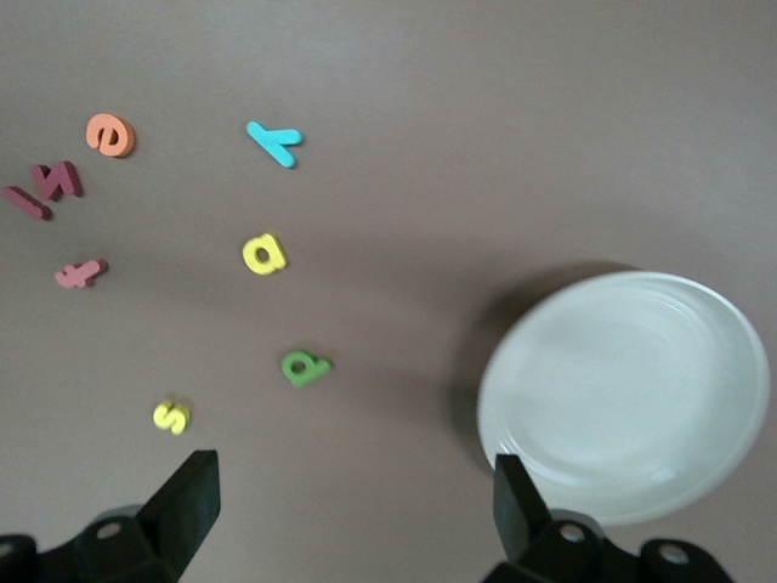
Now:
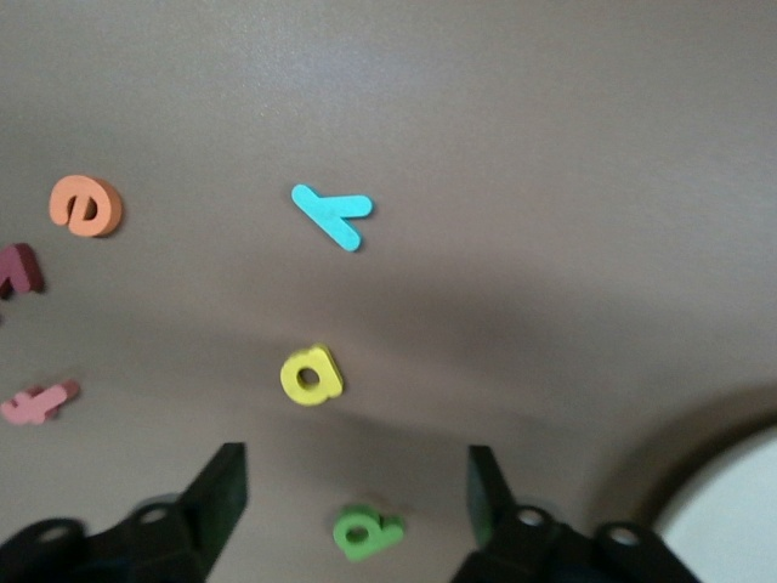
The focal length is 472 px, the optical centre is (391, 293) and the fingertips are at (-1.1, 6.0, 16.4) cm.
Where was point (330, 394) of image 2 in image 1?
[277, 267]
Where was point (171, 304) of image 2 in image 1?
[168, 204]
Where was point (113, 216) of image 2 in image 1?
[128, 143]
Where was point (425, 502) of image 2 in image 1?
[345, 345]
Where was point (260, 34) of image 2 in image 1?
[224, 19]
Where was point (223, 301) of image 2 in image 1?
[203, 202]
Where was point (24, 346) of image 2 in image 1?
[69, 234]
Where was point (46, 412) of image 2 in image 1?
[86, 279]
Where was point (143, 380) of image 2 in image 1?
[150, 258]
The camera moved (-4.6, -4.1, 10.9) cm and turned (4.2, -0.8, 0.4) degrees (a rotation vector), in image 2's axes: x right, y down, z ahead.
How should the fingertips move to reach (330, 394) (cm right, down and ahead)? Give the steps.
In image 1: (277, 267)
Lens distortion: small
With the camera's turn undone = (277, 267) rotated by (-4.2, 0.8, -0.4) degrees = (284, 302)
Shift in y = 302 - 394 = -92 px
Pixels from centre = 302 - 293 = 9 px
Depth = (focal length * move down - pixels from centre * move ahead) / shift = (472 * (-4.1) - 9 * 10.9) / (-92) = (-1935.2 - 98.1) / (-92) = -2033.3 / (-92) = 22.1 cm
Right of the camera = (x - centre x) * depth / focal length = (330 - 391) * 22.1 / 472 = -2.9 cm
Down from the camera = (y - centre y) * depth / focal length = (394 - 293) * 22.1 / 472 = 4.7 cm
Offset = (right, down, depth) - fingertips = (-2.9, 4.7, 22.1) - (-1.1, 6.0, 16.4) = (-1.8, -1.3, 5.7) cm
Would the fingertips close on that exact spot? no
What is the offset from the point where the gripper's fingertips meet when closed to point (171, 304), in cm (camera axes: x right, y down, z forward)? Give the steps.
In image 1: (168, 204)
Lens distortion: small
With the camera's turn undone = (168, 204) rotated by (-4.2, 0.8, -0.4) degrees = (178, 241)
Shift in y = 241 - 304 = -63 px
Pixels from centre = 241 - 293 = -52 px
Depth = (focal length * move down - pixels from centre * move ahead) / shift = (472 * (-4.1) - (-52) * 10.9) / (-63) = (-1935.2 - (-566.8)) / (-63) = -1368.4 / (-63) = 21.7 cm
Right of the camera = (x - centre x) * depth / focal length = (171 - 391) * 21.7 / 472 = -10.1 cm
Down from the camera = (y - centre y) * depth / focal length = (304 - 293) * 21.7 / 472 = 0.5 cm
Offset = (right, down, depth) - fingertips = (-10.1, 0.5, 21.7) - (-1.1, 6.0, 16.4) = (-9.0, -5.5, 5.3) cm
Would the fingertips close on that exact spot? no
